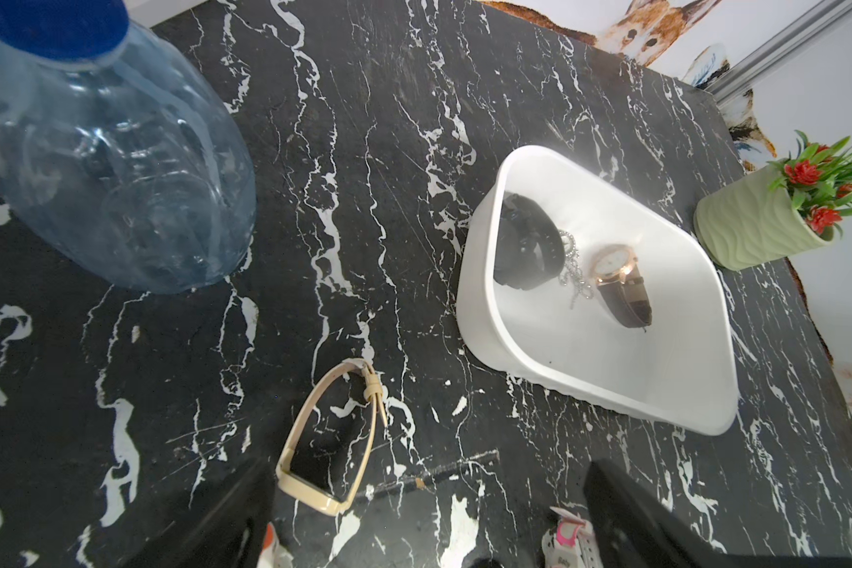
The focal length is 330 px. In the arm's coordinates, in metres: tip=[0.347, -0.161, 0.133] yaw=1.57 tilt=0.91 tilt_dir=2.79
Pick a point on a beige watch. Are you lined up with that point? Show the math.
Beige watch: pixel (327, 440)
Going straight down, the gripper lands at: (350, 447)
Offset right in the picture ≈ -0.014 m
Offset up in the picture ≈ 0.005 m
Picture right, in the arm's axes = (cos(yaw), sin(yaw)) = (cos(1.57), sin(1.57)) = (0.001, 1.000)
Picture up, in the arm's axes = (-sin(yaw), cos(yaw)) = (-1.000, 0.001)
Move = offset right × picture right + offset up × picture up = -0.014 × (0.001, 1.000) + 0.005 × (-1.000, 0.001) = (-0.005, -0.014) m
Goal = tip + move = (0.347, -0.161) + (-0.005, -0.014) = (0.342, -0.175) m
Length of the move = √((-0.005)² + (-0.014)²) = 0.015 m
Lined up (within 0.02 m)? 0.015 < 0.02, so yes
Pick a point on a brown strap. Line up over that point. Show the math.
Brown strap: pixel (619, 276)
Going straight down, the gripper lands at: (350, 447)
Offset right in the picture ≈ 0.224 m
Offset up in the picture ≈ 0.128 m
Picture right, in the arm's axes = (cos(yaw), sin(yaw)) = (cos(1.57), sin(1.57)) = (0.001, 1.000)
Picture up, in the arm's axes = (-sin(yaw), cos(yaw)) = (-1.000, 0.001)
Move = offset right × picture right + offset up × picture up = 0.224 × (0.001, 1.000) + 0.128 × (-1.000, 0.001) = (-0.128, 0.224) m
Goal = tip + move = (0.347, -0.161) + (-0.128, 0.224) = (0.219, 0.063) m
Length of the move = √((-0.128)² + 0.224²) = 0.258 m
Lined up before moving (within 0.02 m)? 0.258 ≥ 0.02, so no
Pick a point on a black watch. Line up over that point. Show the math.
Black watch: pixel (526, 250)
Going straight down, the gripper lands at: (350, 447)
Offset right in the picture ≈ 0.105 m
Offset up in the picture ≈ 0.121 m
Picture right, in the arm's axes = (cos(yaw), sin(yaw)) = (cos(1.57), sin(1.57)) = (0.001, 1.000)
Picture up, in the arm's axes = (-sin(yaw), cos(yaw)) = (-1.000, 0.001)
Move = offset right × picture right + offset up × picture up = 0.105 × (0.001, 1.000) + 0.121 × (-1.000, 0.001) = (-0.121, 0.105) m
Goal = tip + move = (0.347, -0.161) + (-0.121, 0.105) = (0.226, -0.056) m
Length of the move = √((-0.121)² + 0.105²) = 0.160 m
Lined up before moving (within 0.02 m)? 0.160 ≥ 0.02, so no
